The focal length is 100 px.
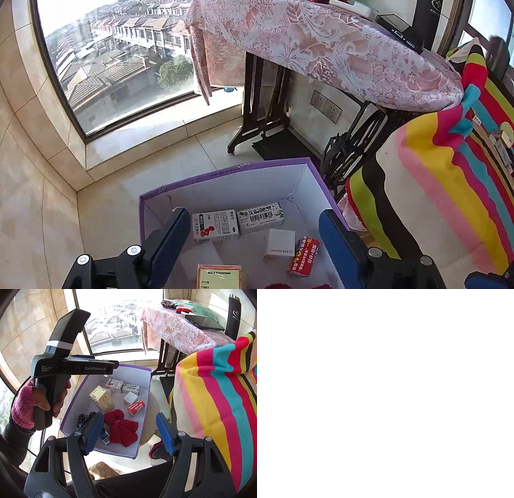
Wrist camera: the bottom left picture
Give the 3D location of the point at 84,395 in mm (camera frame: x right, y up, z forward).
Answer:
(-178, -8, 356)

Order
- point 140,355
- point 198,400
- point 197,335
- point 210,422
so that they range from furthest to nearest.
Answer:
point 140,355 > point 197,335 > point 198,400 > point 210,422

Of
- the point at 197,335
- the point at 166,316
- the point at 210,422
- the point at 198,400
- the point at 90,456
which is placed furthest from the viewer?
the point at 90,456

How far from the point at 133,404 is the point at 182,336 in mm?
286

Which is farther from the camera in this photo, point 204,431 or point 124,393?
point 124,393

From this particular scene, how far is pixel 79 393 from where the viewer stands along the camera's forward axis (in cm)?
33.5

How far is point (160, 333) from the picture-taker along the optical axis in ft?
1.375

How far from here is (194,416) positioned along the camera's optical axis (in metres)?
0.140

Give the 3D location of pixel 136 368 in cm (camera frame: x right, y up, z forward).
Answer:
(2.7, 9.4, 37.5)

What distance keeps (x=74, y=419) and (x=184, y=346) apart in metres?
0.436

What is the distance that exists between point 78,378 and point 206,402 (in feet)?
3.862

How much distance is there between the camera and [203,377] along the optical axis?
0.506ft

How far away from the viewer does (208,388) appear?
141 millimetres

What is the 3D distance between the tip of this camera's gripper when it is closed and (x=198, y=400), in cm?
12.0

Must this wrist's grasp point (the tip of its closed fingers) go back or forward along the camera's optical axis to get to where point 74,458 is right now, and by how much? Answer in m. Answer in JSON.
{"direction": "back", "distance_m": 0.082}

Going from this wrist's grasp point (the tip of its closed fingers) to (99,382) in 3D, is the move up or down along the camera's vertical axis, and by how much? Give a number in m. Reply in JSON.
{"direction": "up", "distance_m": 0.086}

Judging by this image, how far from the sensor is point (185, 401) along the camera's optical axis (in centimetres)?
16.7

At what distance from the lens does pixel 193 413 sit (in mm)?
144

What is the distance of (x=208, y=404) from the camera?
0.416ft

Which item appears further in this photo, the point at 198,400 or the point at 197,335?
the point at 197,335

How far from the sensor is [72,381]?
0.938m

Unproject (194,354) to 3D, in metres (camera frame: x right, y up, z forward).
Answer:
(0.148, 0.088, 0.179)

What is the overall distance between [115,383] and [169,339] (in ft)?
0.984

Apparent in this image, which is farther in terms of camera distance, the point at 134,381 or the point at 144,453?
the point at 144,453

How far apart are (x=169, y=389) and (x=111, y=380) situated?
778 millimetres

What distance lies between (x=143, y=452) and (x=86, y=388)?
2.406 ft

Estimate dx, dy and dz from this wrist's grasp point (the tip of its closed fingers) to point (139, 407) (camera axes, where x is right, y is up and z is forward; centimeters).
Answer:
(3.3, -1.6, 20.8)
